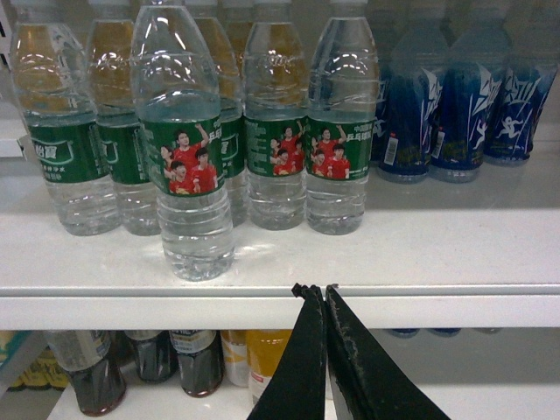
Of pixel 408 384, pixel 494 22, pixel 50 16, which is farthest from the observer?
pixel 494 22

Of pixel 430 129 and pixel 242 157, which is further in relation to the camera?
pixel 430 129

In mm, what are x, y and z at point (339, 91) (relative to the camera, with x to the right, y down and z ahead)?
(45, -109, 301)

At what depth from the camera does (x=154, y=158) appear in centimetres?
25.0

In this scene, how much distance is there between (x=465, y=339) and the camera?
62.8cm

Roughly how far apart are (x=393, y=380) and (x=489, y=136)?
569 mm

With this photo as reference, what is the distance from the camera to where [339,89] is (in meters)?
0.300

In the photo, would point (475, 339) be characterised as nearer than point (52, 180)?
No

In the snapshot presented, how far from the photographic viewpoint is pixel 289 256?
0.336 meters

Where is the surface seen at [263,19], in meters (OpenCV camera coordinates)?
(-0.019, -0.169, 0.297)

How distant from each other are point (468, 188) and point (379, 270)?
0.776 ft

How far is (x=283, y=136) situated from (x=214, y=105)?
0.091m

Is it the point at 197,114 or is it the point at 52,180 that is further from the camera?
the point at 52,180

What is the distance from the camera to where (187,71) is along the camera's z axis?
23.1cm

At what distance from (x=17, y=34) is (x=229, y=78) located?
0.177m

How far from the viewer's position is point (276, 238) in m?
0.365

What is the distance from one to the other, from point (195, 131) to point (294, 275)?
0.489ft

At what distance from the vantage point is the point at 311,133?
0.328 meters

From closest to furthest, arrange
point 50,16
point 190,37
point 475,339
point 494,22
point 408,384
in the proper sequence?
1. point 408,384
2. point 190,37
3. point 50,16
4. point 494,22
5. point 475,339

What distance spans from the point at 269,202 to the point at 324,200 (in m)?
0.057

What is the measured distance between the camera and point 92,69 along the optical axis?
29.7cm

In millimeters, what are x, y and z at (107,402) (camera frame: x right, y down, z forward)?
(-253, 261, 492)

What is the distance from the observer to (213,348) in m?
0.494
